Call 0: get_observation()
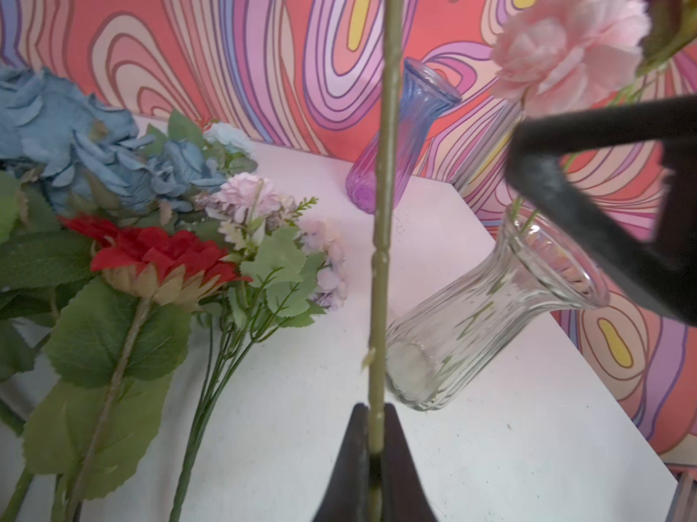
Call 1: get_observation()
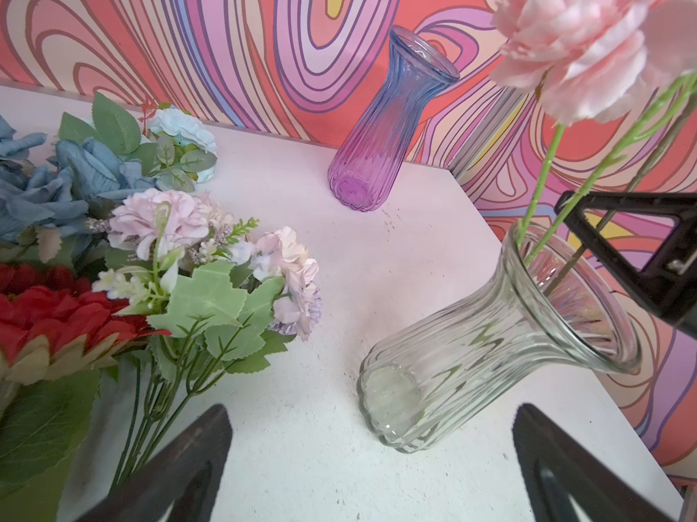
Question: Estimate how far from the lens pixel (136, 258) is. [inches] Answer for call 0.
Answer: Along the camera's viewing axis, pixel (136, 258) is 6.6 inches out.

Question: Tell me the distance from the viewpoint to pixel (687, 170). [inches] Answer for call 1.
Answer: Pixel (687, 170) lies at roughly 16.6 inches from the camera.

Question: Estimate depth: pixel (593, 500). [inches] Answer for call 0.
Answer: The camera sees pixel (593, 500) at a depth of 13.8 inches.

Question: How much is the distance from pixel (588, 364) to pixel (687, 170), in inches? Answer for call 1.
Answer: The real-world distance between pixel (588, 364) and pixel (687, 170) is approximately 21.3 inches.

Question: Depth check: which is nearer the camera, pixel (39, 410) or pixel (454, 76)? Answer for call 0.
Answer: Comparing pixel (39, 410) with pixel (454, 76), the nearer to the camera is pixel (39, 410).

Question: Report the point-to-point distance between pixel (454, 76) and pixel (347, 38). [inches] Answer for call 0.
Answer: Straight-line distance, pixel (454, 76) to pixel (347, 38): 10.1 inches.

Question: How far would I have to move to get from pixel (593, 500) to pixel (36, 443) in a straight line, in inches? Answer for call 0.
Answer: The vector from pixel (593, 500) to pixel (36, 443) has a length of 21.4 inches.

